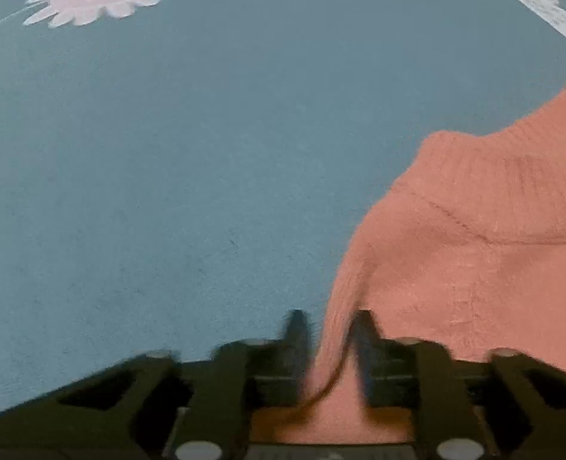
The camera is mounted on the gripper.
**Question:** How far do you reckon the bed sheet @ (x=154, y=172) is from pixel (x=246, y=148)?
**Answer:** 0.046m

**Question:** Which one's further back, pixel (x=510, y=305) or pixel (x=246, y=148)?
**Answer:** pixel (x=246, y=148)

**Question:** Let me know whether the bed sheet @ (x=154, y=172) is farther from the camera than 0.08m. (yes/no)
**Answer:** yes

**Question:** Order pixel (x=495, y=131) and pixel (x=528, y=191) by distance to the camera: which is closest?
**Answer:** pixel (x=528, y=191)

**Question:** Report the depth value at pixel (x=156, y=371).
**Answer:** 0.085m

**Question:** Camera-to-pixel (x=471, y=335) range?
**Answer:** 0.147m

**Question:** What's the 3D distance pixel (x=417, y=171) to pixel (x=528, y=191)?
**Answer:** 0.054m

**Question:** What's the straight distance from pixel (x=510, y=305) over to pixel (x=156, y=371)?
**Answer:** 0.132m

